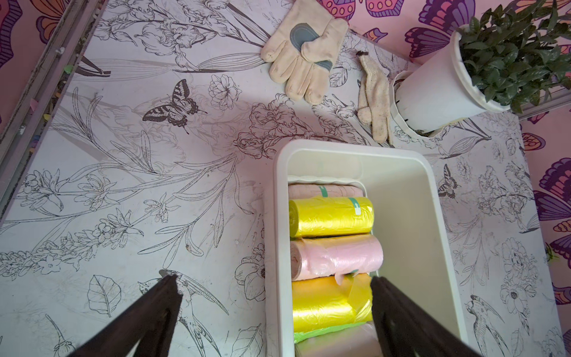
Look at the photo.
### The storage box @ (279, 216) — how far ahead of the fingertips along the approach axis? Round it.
roughly 8 centimeters

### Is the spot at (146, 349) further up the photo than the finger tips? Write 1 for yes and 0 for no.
0

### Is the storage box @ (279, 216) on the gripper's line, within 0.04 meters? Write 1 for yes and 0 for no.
1

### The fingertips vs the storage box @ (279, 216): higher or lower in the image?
lower

